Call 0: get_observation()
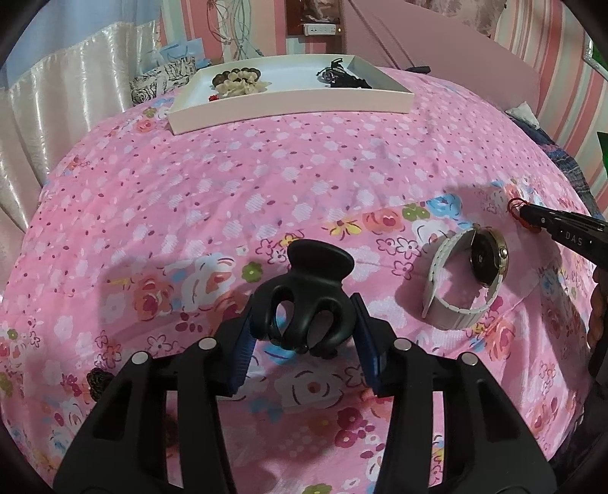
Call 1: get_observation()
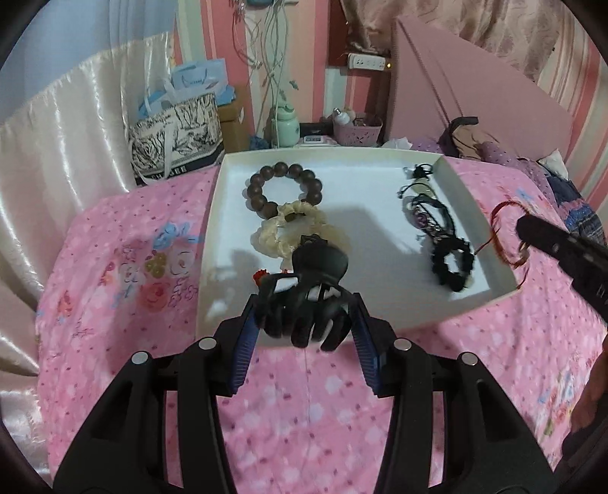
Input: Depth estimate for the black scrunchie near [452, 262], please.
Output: about 24 cm
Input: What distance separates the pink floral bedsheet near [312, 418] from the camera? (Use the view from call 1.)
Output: about 15 cm
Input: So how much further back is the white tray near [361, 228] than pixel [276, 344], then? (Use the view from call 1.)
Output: about 8 cm
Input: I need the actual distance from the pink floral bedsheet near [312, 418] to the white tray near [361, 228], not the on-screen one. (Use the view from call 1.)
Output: about 20 cm
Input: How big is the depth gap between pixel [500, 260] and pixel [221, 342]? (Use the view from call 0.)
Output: about 3 cm
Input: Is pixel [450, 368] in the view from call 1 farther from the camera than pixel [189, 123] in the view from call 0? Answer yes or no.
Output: no
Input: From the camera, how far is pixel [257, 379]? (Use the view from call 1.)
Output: about 17 cm
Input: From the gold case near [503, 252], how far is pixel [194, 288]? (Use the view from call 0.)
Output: about 20 cm
